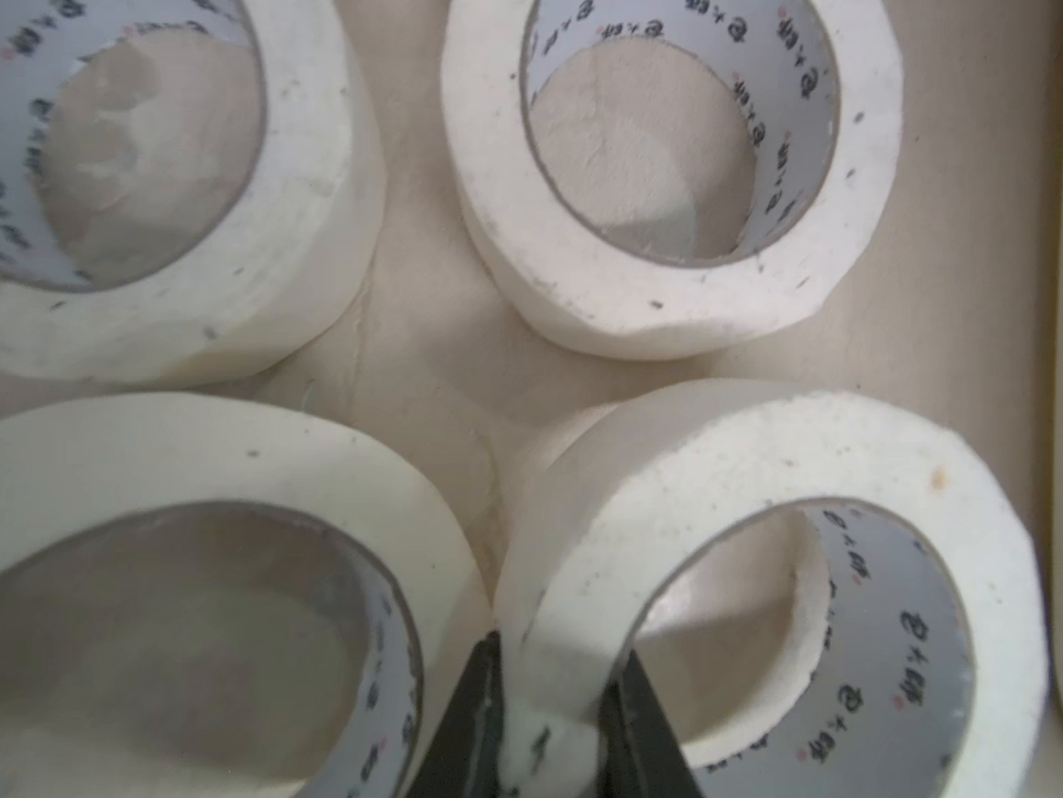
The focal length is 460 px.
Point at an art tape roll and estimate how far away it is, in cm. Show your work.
Position in the image: (806, 61)
Endpoints: (459, 179), (892, 179)
Size in pixels = 892 - 459 = 433 px
True size: about 10.3 cm
Distance = focal length * true size / size in pixels = 460 * 10.3 / 433 = 10.9 cm
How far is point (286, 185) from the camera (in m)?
0.096
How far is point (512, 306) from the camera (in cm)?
13.1
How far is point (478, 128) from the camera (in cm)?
10.2
